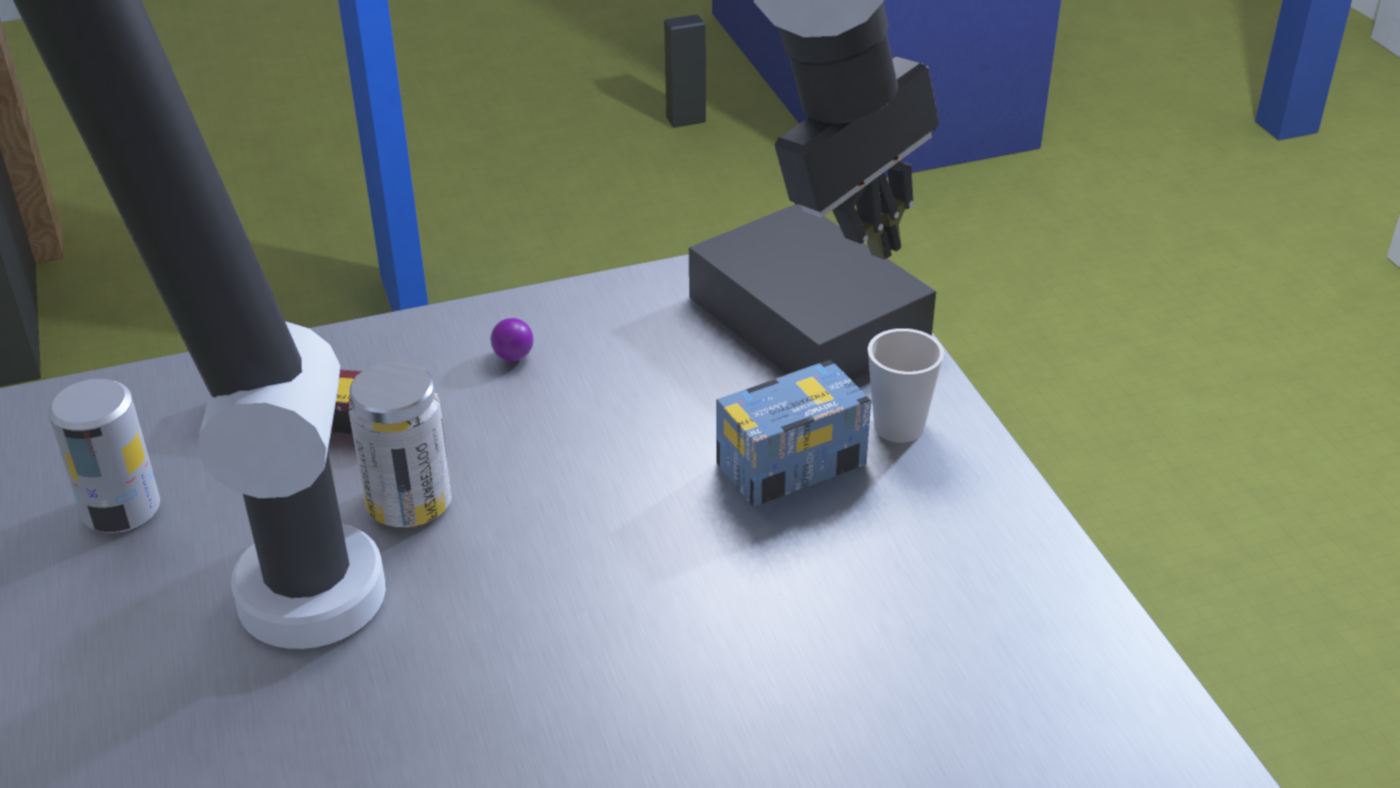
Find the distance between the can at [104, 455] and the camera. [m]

1.36

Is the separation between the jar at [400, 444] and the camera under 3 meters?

yes

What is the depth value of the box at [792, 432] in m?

1.40

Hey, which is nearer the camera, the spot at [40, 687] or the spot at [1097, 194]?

spot at [40, 687]

